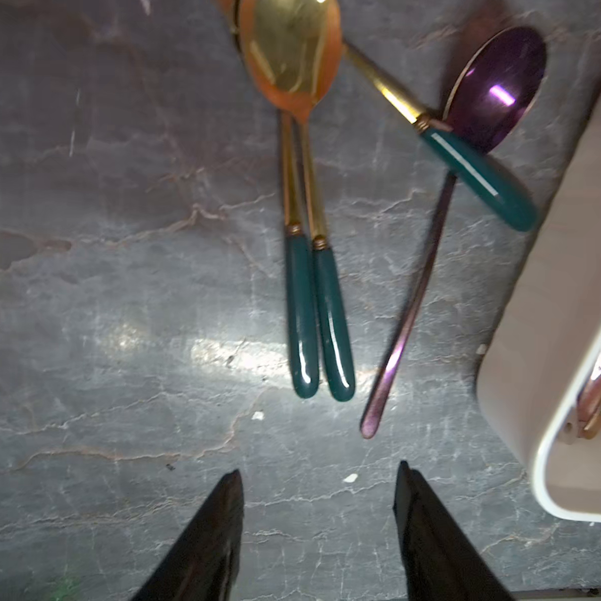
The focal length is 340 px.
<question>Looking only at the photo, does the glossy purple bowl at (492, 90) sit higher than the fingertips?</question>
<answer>yes</answer>
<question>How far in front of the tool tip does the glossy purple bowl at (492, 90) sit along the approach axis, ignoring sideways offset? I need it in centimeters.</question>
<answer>10.6</answer>
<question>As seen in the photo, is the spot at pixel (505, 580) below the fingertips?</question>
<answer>yes</answer>
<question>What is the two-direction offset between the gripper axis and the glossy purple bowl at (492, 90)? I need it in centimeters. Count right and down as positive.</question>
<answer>[7.4, -9.6]</answer>
